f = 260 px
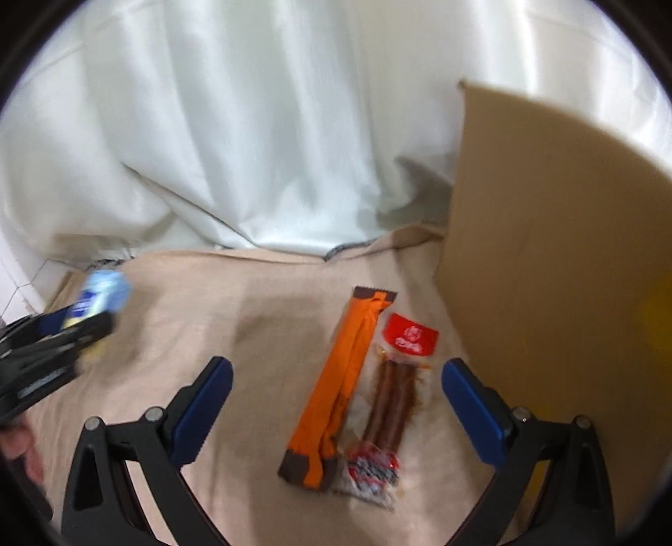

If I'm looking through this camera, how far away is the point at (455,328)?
183 mm
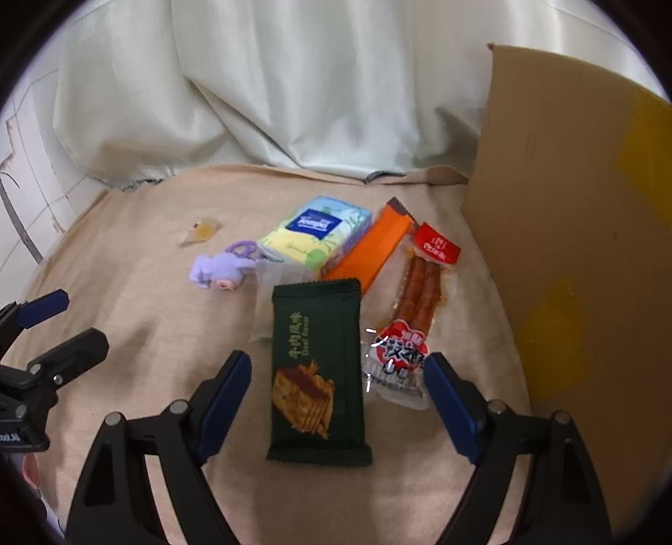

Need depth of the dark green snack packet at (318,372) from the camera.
116 mm
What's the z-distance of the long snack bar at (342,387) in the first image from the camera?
144 mm
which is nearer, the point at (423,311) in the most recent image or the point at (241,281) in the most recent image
the point at (423,311) in the most recent image
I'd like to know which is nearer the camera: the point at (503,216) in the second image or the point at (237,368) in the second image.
the point at (237,368) in the second image
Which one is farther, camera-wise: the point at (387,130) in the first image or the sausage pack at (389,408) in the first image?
the point at (387,130) in the first image
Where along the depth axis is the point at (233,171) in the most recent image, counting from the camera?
290 mm
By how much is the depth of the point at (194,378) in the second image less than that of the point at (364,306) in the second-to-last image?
51 mm
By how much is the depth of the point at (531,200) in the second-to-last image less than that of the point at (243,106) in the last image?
140 mm
